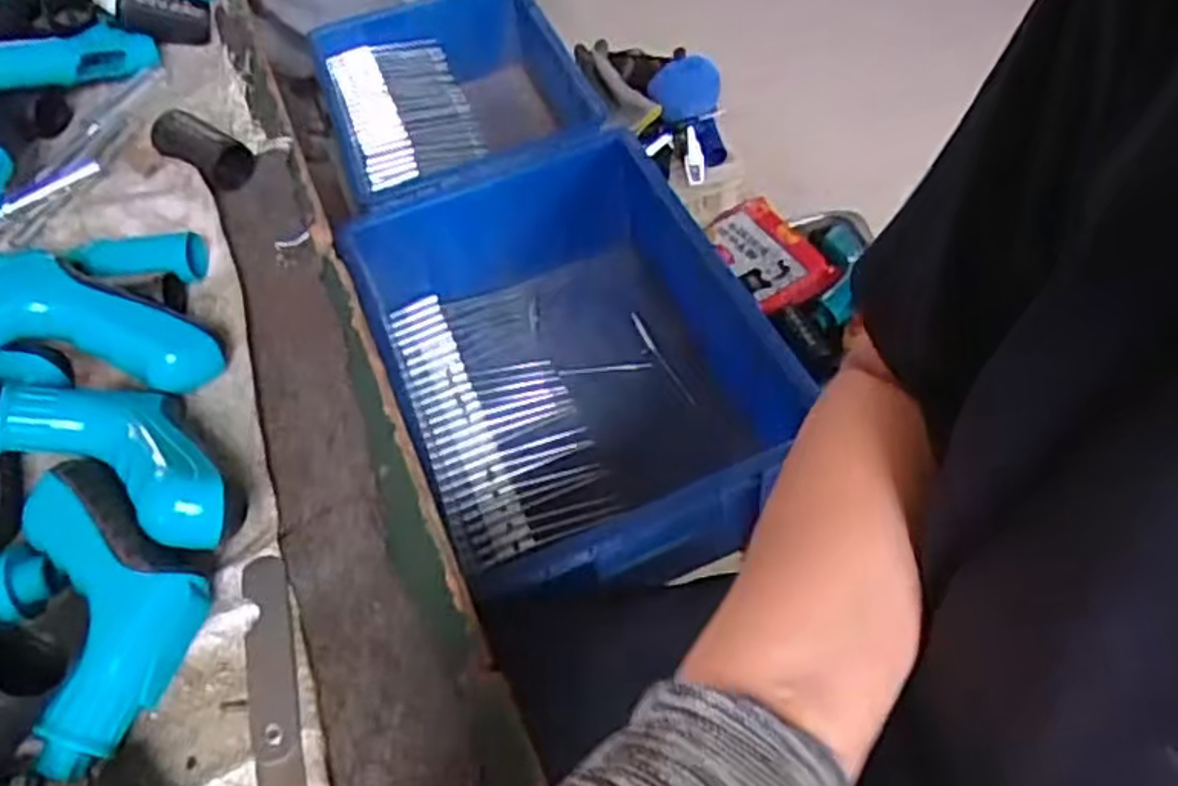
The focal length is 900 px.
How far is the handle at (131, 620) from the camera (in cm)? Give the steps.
Edges: (66, 460), (82, 775)
Physical size ≈ 13.7 cm
Apparent size = √((82 − 66)² + (775 − 460)²) = 315 px
Depth = focal length × physical size / apparent size = 900 × 13.7 / 315 = 39.1 cm
